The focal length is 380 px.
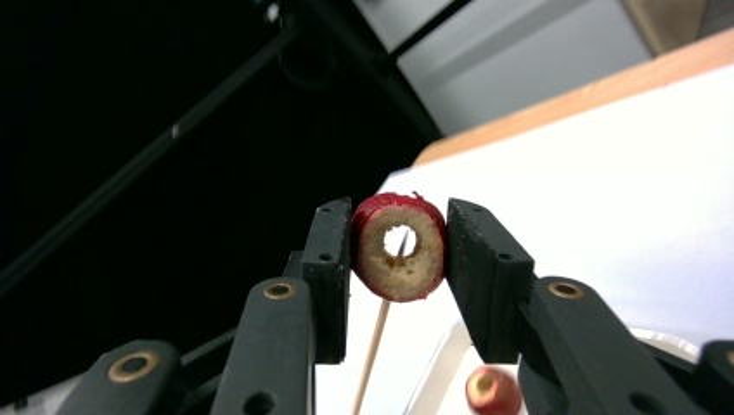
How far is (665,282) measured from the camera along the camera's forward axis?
0.197 metres

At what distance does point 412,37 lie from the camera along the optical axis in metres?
1.270

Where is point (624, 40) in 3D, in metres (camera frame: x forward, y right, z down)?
(1.298, 0.897, -0.580)

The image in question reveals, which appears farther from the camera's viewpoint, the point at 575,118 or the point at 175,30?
the point at 175,30

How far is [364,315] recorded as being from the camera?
39.2 cm

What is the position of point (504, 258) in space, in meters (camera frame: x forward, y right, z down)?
(0.074, 0.027, 0.010)

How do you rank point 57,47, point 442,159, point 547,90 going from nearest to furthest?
point 442,159, point 57,47, point 547,90

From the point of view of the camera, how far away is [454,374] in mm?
249

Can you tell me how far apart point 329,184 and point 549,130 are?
41.83 inches

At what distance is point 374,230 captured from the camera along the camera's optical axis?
0.320 feet

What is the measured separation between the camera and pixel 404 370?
0.291 meters

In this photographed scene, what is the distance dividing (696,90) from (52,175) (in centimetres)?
123.0

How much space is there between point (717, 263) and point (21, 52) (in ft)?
4.388

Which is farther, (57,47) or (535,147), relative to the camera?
(57,47)

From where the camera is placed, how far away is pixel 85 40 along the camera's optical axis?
100.5 cm

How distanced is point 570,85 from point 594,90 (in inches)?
49.42

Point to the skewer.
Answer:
(374, 344)

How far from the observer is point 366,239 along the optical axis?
98 mm
